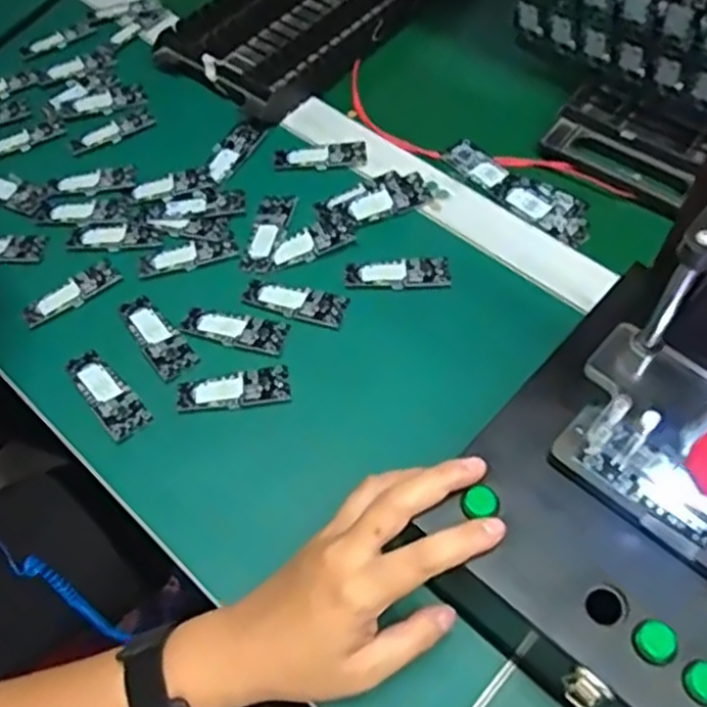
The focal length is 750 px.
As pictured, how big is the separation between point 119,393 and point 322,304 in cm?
15.1

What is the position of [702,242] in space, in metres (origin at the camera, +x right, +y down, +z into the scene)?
(0.129, -0.041, 0.285)

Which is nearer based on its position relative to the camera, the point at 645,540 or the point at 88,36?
the point at 645,540

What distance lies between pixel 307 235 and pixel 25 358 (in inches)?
8.60

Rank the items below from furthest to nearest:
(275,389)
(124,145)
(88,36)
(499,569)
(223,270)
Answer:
(88,36) > (124,145) > (223,270) > (275,389) > (499,569)

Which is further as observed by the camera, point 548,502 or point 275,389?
point 275,389

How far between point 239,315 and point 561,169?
28.2 centimetres

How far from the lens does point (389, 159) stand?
602 mm

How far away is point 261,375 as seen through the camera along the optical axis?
0.497 meters

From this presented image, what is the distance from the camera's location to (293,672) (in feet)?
1.185

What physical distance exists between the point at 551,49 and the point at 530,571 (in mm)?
452

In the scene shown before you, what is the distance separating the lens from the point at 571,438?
37.2cm

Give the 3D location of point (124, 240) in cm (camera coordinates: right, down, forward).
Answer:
(-17.6, -8.7, 56.6)

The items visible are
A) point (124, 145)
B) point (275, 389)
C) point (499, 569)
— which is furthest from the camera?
point (124, 145)

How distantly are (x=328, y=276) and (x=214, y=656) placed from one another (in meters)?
0.271

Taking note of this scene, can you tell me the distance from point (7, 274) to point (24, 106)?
19.7cm

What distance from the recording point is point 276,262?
1.798 ft

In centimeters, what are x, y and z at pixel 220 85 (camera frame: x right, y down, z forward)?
(-11.7, -23.4, 64.9)

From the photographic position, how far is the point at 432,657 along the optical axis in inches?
16.16

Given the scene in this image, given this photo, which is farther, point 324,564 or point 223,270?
point 223,270

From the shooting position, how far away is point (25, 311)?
20.81 inches

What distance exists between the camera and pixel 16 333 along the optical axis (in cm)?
51.9

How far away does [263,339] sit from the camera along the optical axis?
0.511 meters
